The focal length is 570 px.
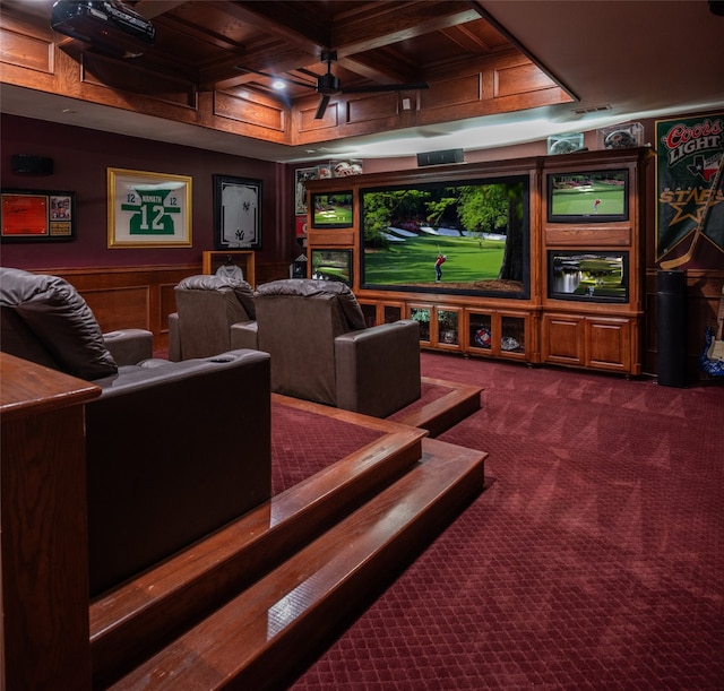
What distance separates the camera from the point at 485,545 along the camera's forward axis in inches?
91.9

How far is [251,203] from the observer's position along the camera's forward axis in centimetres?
762

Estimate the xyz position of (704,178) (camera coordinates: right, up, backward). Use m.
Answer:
(2.98, 1.46, -4.94)

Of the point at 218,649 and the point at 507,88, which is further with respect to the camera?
the point at 507,88

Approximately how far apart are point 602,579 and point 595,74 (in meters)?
3.40

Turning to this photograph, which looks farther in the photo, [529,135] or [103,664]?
[529,135]

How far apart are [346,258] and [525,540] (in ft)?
16.7

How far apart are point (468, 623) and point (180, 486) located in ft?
3.36

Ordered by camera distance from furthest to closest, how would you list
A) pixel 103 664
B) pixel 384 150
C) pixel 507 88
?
pixel 384 150 > pixel 507 88 > pixel 103 664

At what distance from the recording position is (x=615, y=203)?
5043 millimetres

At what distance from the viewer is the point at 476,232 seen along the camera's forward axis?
605cm

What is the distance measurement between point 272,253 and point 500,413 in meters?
4.85

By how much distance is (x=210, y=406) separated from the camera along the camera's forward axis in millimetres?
1789

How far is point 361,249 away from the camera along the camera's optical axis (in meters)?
6.83

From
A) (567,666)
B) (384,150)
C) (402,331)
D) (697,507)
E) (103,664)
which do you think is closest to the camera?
(103,664)

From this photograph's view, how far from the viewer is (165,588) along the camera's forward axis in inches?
61.4

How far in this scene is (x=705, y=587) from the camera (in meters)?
2.05

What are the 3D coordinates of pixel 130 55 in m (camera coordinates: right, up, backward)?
(-1.67, 2.09, -4.09)

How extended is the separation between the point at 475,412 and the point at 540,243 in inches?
86.3

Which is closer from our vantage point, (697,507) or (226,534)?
(226,534)

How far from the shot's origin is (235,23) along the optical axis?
175 inches

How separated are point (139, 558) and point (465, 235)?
5178mm

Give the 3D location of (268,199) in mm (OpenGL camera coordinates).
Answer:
(-1300, 2033, -7902)
